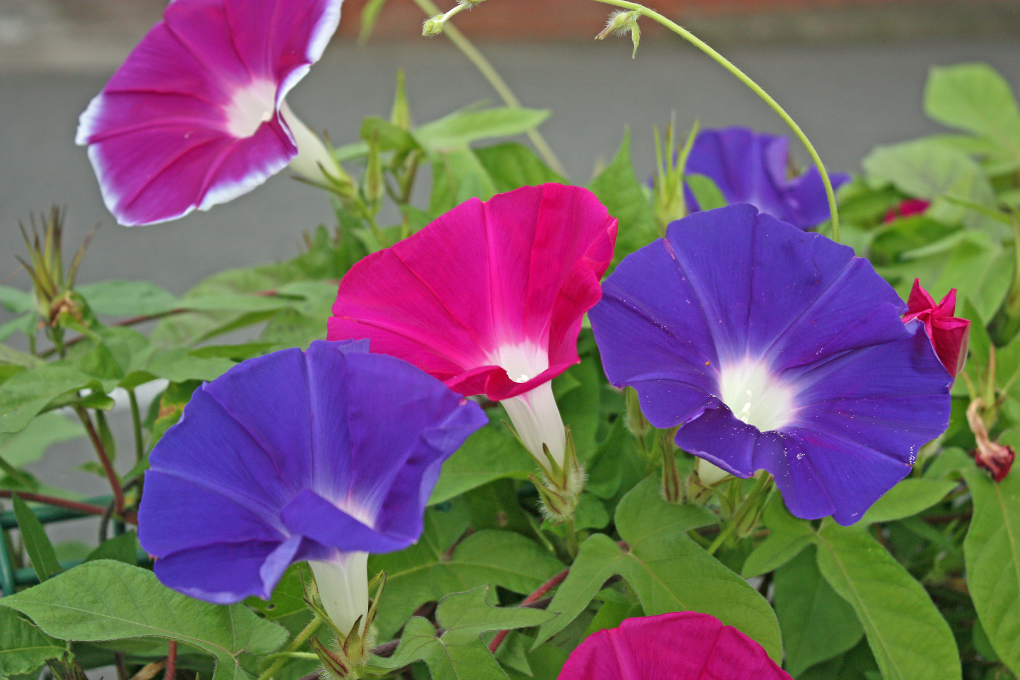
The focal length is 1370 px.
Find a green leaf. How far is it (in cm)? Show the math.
Position in the image: (662, 570)
Edge pixels: (580, 547), (770, 606)
Size in the image = sqrt((770 - 580)^2 + (606 - 547)^2) = 199 px
Actual size ≈ 5.3 cm
Distance from the camera = focal length * actual size / size in the image = 1370 * 5.3 / 199 = 36.5 cm
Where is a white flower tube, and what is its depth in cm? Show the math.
Position in the image: (344, 589)
Edge pixels: (341, 553), (350, 630)
Size in the image = sqrt((350 - 341)^2 + (630 - 553)^2) = 78 px
Actual size ≈ 1.9 cm
Distance from the camera = focal length * actual size / size in the image = 1370 * 1.9 / 78 = 33.4 cm
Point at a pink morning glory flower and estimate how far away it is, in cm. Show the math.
Position in the image: (490, 299)
Edge pixels: (331, 338), (612, 256)
Size in the image = sqrt((612 - 331)^2 + (338 - 256)^2) = 293 px
Actual size ≈ 7.7 cm
Distance from the camera = focal length * actual size / size in the image = 1370 * 7.7 / 293 = 36.0 cm
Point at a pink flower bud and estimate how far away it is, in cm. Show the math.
Position in the image: (941, 326)
Edge pixels: (914, 279), (962, 369)
Size in the image = sqrt((962 - 914)^2 + (369 - 279)^2) = 102 px
Actual size ≈ 2.6 cm
Distance from the camera = focal length * actual size / size in the image = 1370 * 2.6 / 102 = 34.9 cm
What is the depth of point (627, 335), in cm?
34.4
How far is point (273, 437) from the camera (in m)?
0.327
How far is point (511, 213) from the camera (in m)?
0.361
